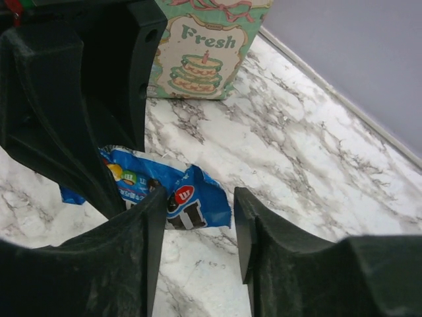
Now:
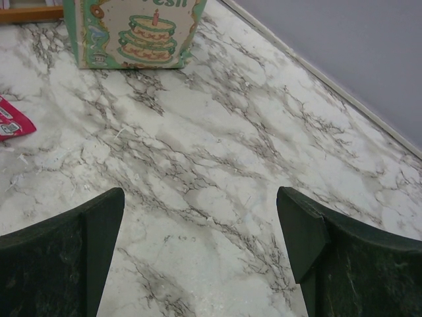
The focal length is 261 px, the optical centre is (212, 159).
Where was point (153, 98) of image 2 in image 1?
[195, 127]
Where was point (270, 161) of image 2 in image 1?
[304, 196]
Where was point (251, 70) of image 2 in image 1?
[290, 105]
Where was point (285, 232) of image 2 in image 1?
on the gripper
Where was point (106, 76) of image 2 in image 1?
[155, 104]
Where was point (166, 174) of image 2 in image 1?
hidden
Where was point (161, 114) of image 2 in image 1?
[202, 142]
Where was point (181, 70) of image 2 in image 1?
[223, 102]
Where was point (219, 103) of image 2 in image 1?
[256, 135]
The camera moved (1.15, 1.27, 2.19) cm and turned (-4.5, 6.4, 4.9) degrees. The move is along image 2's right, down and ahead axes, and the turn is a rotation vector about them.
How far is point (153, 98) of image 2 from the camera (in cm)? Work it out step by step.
In image 1: (195, 127)
Lens distortion: small
Corrected for the turn = (195, 127) rotated by (4.5, -6.4, -4.9) degrees = (161, 108)
Shift in y = 108 - 98 = 10 px
Pixels from centre = 108 - 159 = -51 px
Depth = (focal length * move down - pixels from centre * move ahead) / shift = (261 * 1.27 - (-51) * 2.19) / 10 = (331.47 - (-111.69)) / 10 = 443.16 / 10 = 44.3 cm
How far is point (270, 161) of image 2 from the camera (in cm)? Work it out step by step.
In image 1: (304, 196)
Lens distortion: small
Corrected for the turn = (304, 196) rotated by (4.5, -6.4, -4.9) degrees = (274, 168)
Shift in y = 168 - 161 = 7 px, too small to triangulate
Estimated depth ~ 43.9 cm
